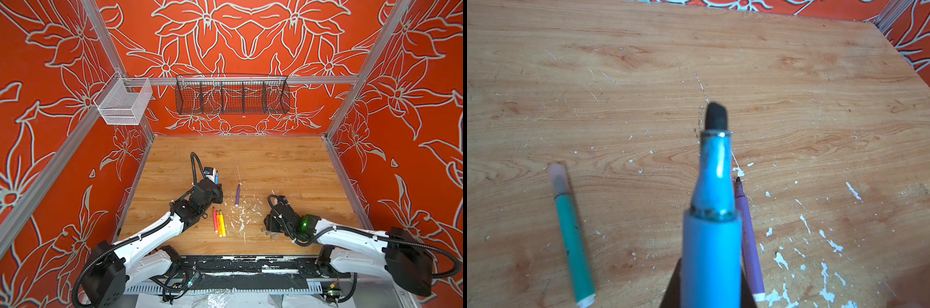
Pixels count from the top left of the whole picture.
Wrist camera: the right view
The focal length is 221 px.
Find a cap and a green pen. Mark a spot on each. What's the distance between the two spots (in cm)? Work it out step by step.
Cap: pixel (559, 179), depth ≈ 23.4 cm
Green pen: pixel (572, 243), depth ≈ 20.6 cm
Difference across the image ≈ 6.0 cm
Depth difference = 23.4 − 20.6 = 2.8 cm
Distance = √(difference across the image² + depth difference²) = √(6.0² + 2.8²) = 6.6 cm
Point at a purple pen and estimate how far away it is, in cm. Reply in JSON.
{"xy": [749, 243], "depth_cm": 24.1}
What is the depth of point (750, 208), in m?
0.274
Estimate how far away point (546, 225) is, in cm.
21.9
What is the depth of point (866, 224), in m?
0.298
